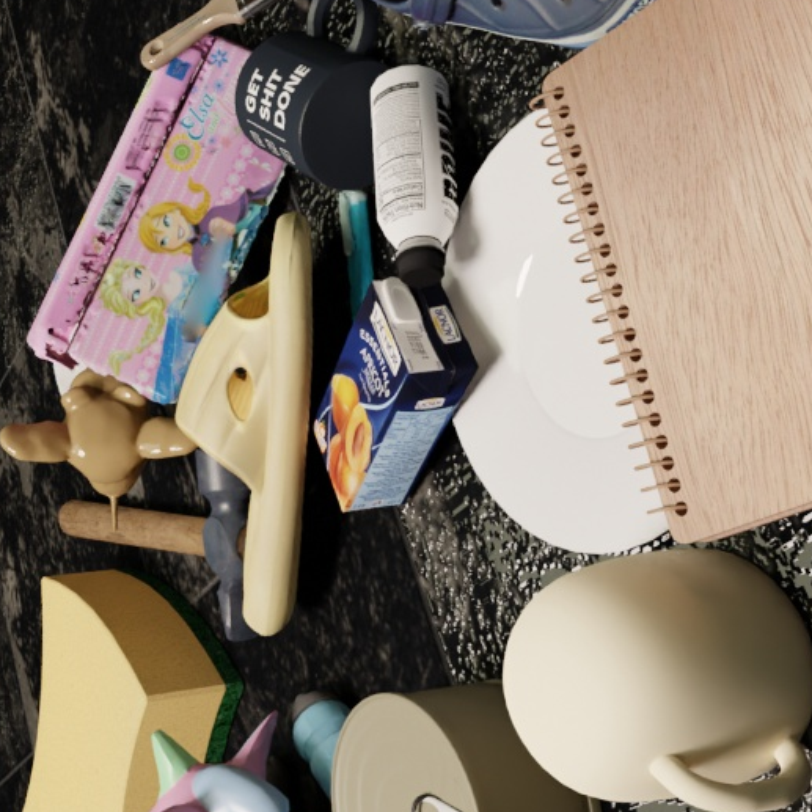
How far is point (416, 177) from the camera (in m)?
0.711
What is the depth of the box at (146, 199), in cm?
93.0
